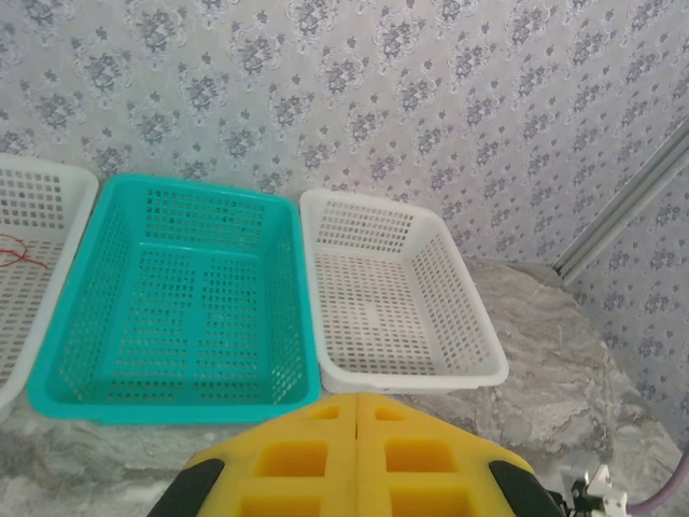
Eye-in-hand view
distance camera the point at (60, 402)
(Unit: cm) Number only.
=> 38.0
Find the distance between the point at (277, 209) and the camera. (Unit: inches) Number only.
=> 25.5
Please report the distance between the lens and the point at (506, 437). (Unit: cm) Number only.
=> 60.3
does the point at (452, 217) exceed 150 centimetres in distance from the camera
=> no
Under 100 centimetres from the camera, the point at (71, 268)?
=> yes
